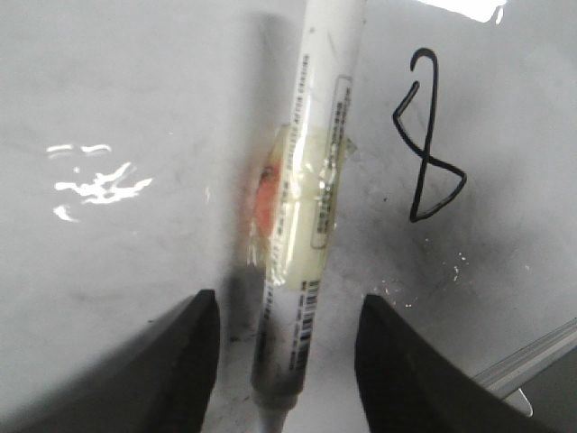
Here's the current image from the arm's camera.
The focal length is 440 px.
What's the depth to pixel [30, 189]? Around 9 cm
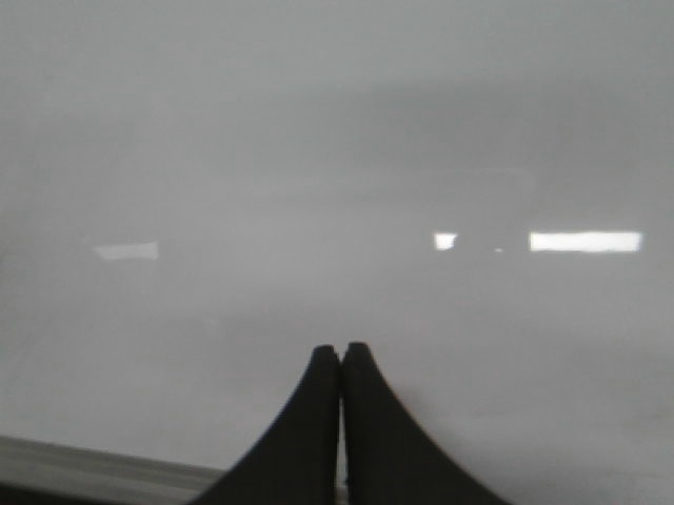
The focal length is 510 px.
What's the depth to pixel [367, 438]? Around 8 cm
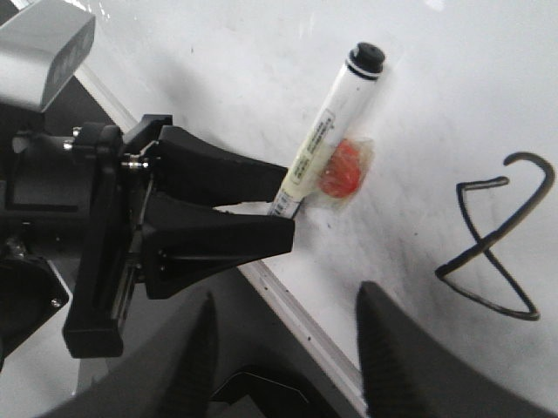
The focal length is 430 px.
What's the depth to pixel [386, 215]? Around 21 cm
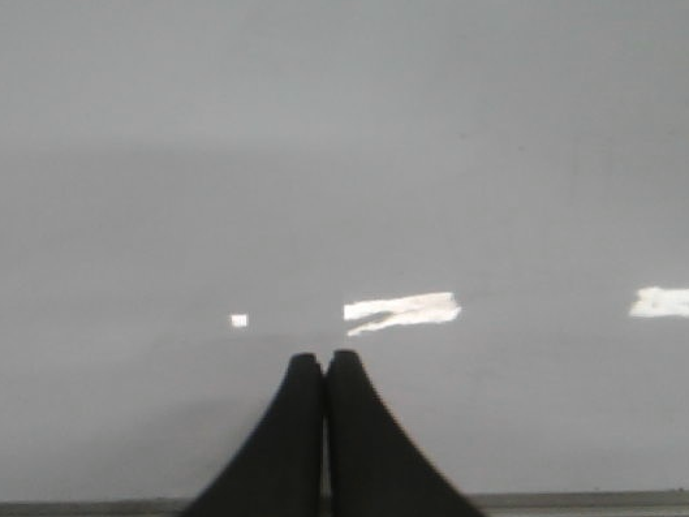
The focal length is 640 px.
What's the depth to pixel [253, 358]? Around 17 cm
